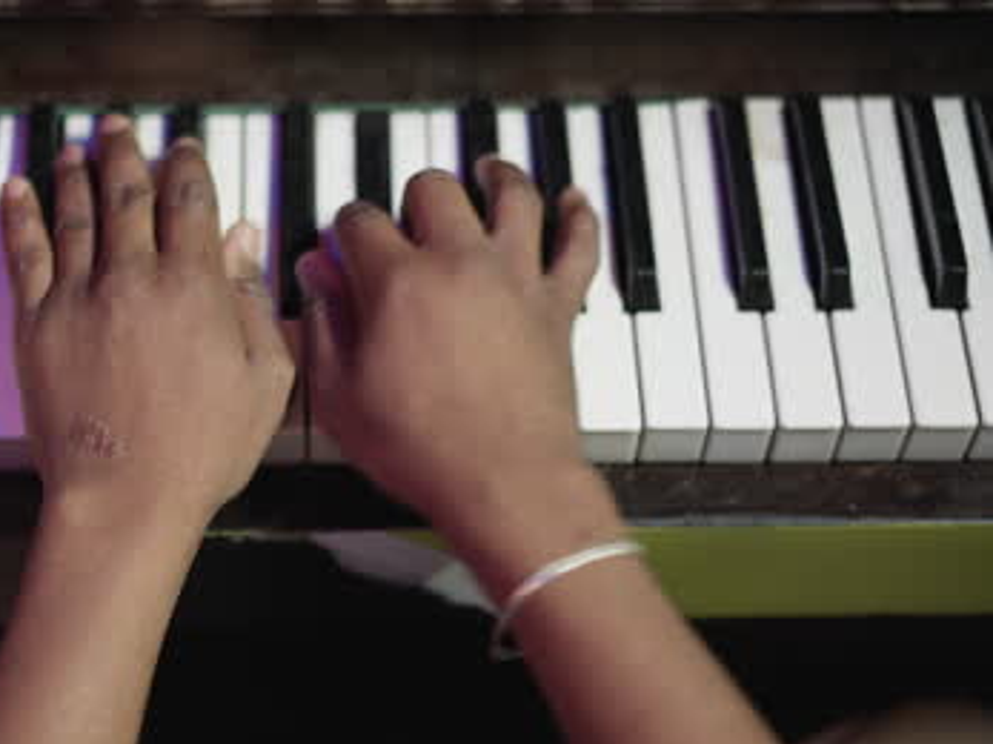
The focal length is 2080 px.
Q1. I'd like to know the width of the black piano key at pixel (296, 201). Measure in mm. Digits only.
A1. 13

Q2. How far off is the white beaded bracelet from whoever took this picture in mm? Digits only.
A2. 688

Q3. If I drew a straight line from the white piano key at pixel (791, 304) to the black piano key at pixel (296, 201), how long would it be in mm? Digits only.
A3. 185

